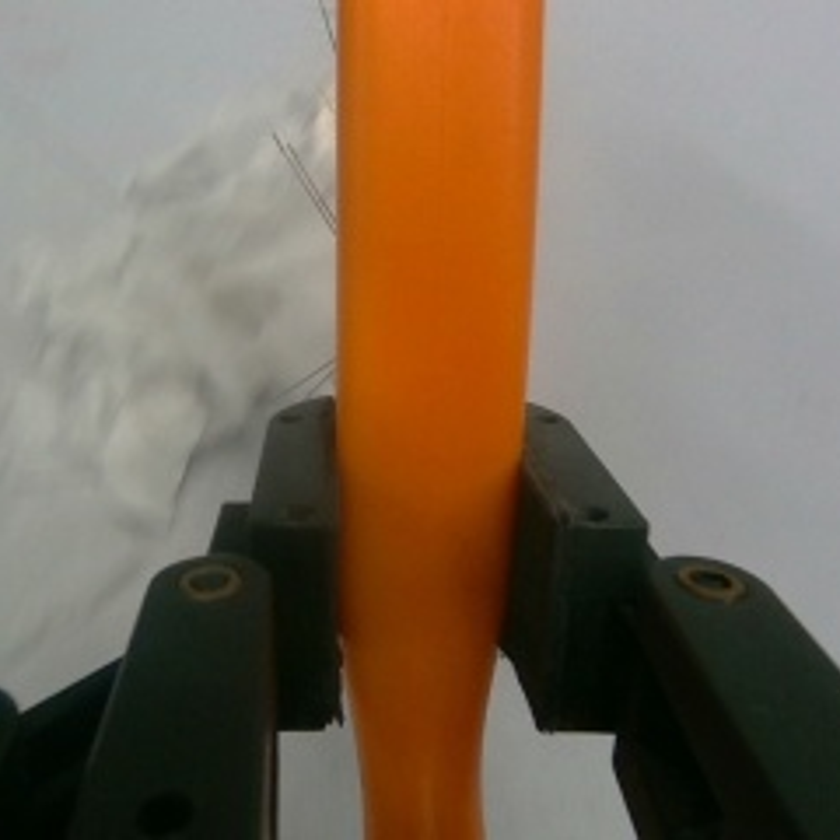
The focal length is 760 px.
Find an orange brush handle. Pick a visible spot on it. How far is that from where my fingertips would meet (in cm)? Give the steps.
Where the fingertips would meet: pixel (405, 463), depth ≈ 11.2 cm
Orange brush handle: pixel (442, 57), depth ≈ 7.6 cm
Forward = object depth - fingertip depth = 7.6 - 11.2 = -3.6 cm
Right of the fingertips ≈ 0.1 cm
Down from the fingertips ≈ -4.3 cm
Straight-line distance = √(forward² + right² + down²) = √((-3.6)² + 0.1² + (-4.3)²) = 5.6 cm
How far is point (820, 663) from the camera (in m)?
0.06
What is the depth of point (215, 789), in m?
0.05
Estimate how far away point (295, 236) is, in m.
0.24
